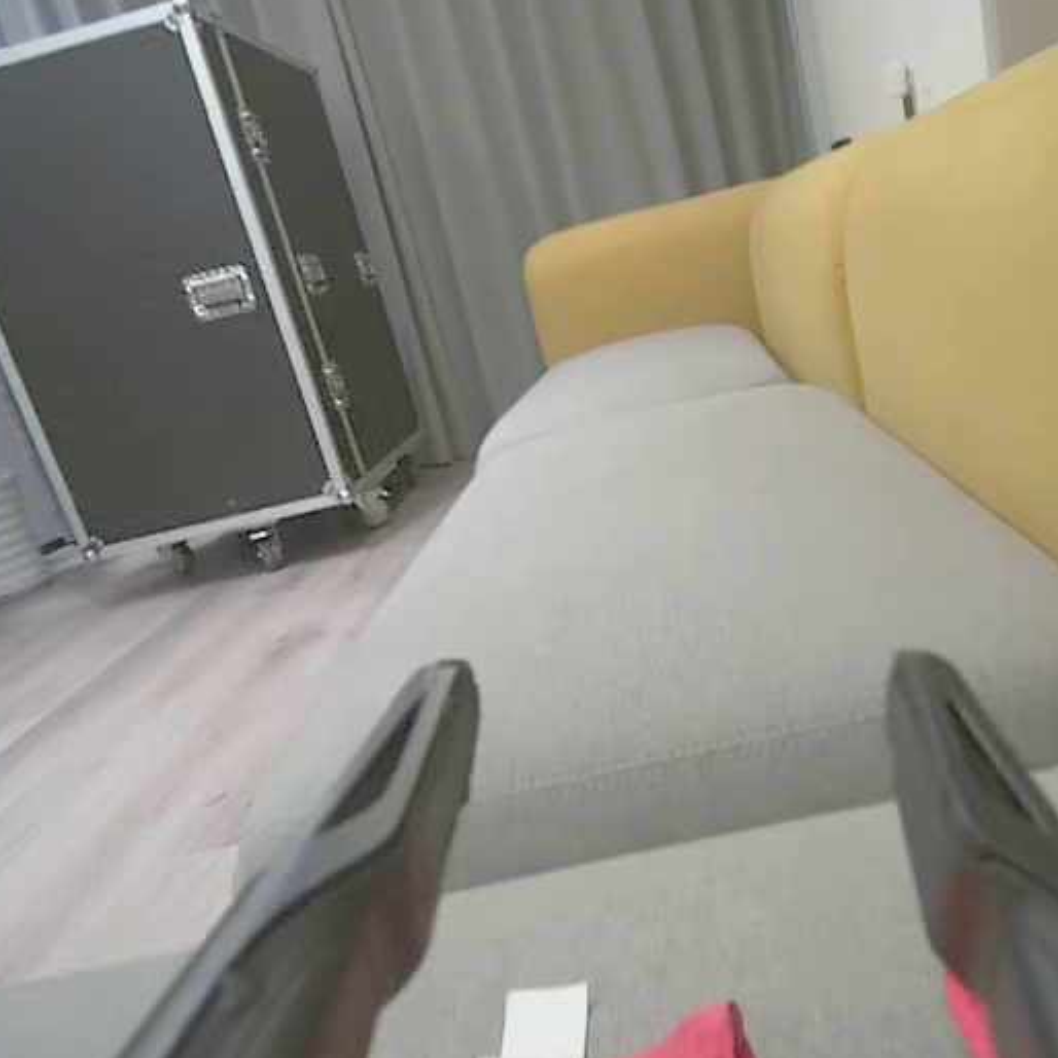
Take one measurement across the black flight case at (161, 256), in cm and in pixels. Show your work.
True size ≈ 125.4 cm
Opposite edges: (89, 26), (255, 556)
Size in the image = √((255 − 89)² + (556 − 26)²) = 555 px
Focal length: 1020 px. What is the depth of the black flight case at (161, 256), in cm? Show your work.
Depth = focal length × true size ÷ size in the image = 1020 × 125.4 ÷ 555 = 230.5 cm
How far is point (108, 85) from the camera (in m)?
2.247
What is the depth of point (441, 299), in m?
3.474
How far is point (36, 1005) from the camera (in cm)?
40.3
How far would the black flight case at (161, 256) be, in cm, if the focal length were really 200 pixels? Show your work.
Depth = focal length × true size ÷ size in the image = 200 × 125.4 ÷ 555 = 45.2 cm
